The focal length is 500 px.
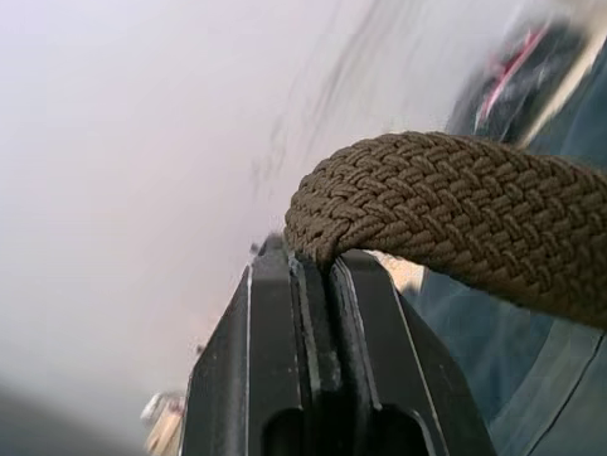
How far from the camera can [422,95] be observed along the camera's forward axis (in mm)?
601

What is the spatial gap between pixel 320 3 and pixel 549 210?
0.551 metres

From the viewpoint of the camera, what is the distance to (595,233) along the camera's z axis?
9.4 centimetres

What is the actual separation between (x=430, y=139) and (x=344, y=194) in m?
0.020

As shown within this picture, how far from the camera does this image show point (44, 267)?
80.2 centimetres

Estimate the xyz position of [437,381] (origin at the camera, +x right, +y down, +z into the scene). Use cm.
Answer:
(1.7, 1.9, 6.2)

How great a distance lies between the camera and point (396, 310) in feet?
0.229

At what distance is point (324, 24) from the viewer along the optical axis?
0.590m

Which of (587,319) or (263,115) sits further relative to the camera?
(263,115)

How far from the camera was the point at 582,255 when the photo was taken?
9.4 centimetres

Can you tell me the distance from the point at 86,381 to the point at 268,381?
94.9 cm

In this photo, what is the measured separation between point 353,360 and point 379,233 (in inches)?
1.02

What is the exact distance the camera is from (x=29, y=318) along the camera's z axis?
85.0 cm

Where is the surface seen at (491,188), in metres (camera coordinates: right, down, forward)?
(0.034, -0.007, 0.091)

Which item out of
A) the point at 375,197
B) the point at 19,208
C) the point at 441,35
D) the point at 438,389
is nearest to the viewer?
the point at 438,389

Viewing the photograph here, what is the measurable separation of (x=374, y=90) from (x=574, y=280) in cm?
54.9

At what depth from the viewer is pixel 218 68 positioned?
625 millimetres

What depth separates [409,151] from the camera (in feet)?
0.300

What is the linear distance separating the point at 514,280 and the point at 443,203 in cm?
2.0

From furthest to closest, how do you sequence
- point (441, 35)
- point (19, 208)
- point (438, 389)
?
1. point (19, 208)
2. point (441, 35)
3. point (438, 389)

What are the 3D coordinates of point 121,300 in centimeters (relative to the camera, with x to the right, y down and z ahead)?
(-30.3, 12.0, 80.3)

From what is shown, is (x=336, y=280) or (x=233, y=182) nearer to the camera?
(x=336, y=280)
